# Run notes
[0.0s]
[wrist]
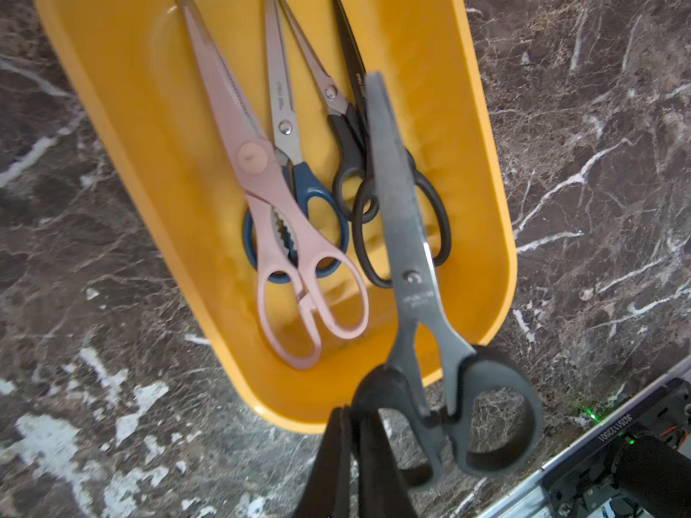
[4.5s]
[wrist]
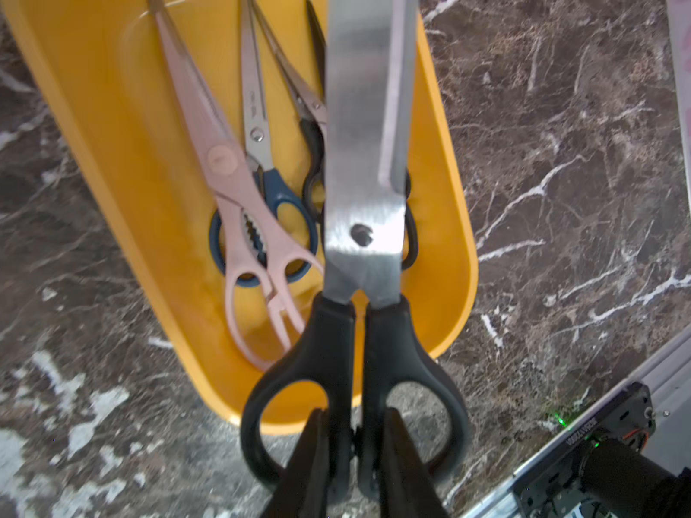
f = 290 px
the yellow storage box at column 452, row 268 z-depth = 184 millimetres
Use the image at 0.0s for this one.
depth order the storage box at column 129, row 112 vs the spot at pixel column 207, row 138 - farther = the spot at pixel column 207, row 138
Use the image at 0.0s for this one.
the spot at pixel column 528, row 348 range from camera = 261 millimetres
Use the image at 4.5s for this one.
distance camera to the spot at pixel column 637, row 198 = 295 millimetres
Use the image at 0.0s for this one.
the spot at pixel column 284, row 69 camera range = 174 millimetres
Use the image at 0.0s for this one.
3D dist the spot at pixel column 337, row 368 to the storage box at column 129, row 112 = 169 millimetres
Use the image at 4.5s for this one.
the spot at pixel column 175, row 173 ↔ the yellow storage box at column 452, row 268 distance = 179 millimetres
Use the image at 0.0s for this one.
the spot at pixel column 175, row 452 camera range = 208 millimetres
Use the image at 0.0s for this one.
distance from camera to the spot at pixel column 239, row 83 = 175 millimetres
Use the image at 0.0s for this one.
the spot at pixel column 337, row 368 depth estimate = 193 millimetres
